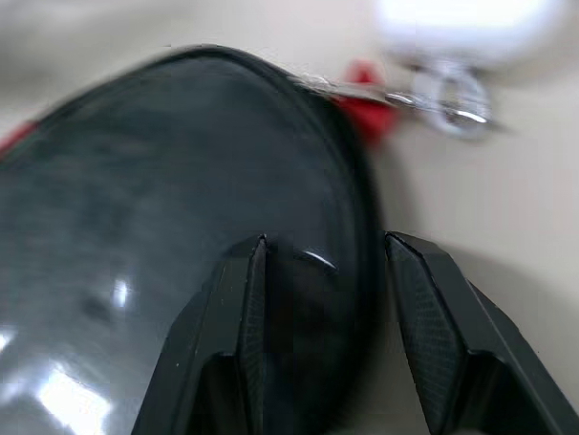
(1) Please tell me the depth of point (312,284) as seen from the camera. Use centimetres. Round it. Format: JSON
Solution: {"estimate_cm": 9}
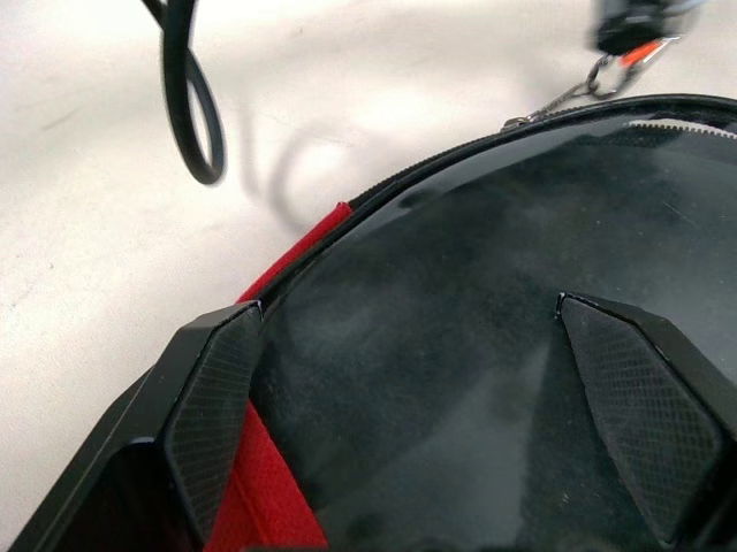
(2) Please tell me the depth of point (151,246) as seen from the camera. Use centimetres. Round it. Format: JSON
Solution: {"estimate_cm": 15}
